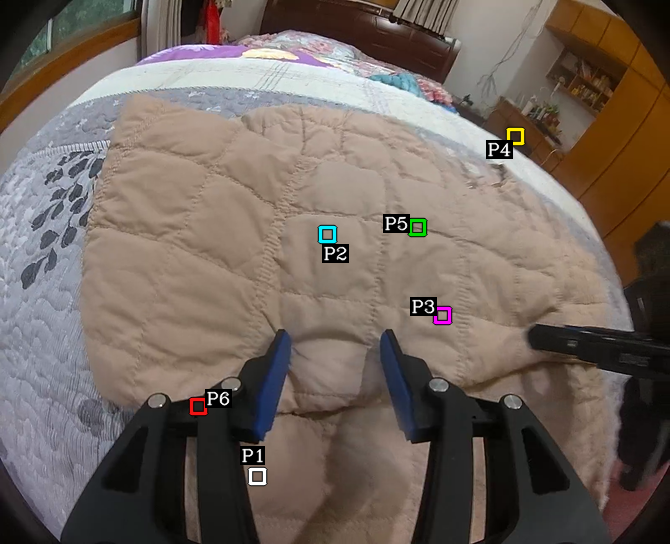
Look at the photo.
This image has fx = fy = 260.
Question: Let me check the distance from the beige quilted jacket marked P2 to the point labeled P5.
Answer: 63 mm

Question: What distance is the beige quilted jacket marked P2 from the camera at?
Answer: 147 mm

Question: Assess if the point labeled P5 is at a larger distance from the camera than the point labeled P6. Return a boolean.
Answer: true

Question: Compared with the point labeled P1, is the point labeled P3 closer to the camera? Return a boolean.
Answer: false

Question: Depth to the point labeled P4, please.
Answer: 1711 mm

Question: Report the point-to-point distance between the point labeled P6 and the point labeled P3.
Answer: 132 mm

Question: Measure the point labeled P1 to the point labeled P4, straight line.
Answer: 2736 mm

